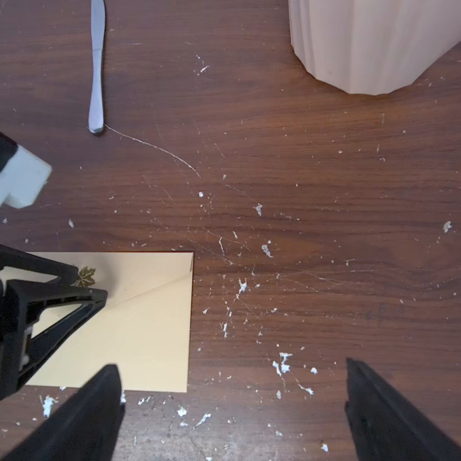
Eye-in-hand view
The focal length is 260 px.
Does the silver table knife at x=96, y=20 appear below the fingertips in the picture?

No.

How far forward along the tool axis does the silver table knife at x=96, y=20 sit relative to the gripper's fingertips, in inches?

The silver table knife at x=96, y=20: 15 inches.

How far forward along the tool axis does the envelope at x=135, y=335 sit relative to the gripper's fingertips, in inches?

The envelope at x=135, y=335: 4 inches.

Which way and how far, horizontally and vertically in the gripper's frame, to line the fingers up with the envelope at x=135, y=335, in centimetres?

The in-plane displacement from the gripper axis to the envelope at x=135, y=335 amounts to 8 centimetres to the left and 10 centimetres down.

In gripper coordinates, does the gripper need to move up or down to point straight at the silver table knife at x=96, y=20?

In the gripper's own frame, pointing straight at the silver table knife at x=96, y=20 requires the gripper to move up.

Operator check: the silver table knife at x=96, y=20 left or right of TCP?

Easy: left.

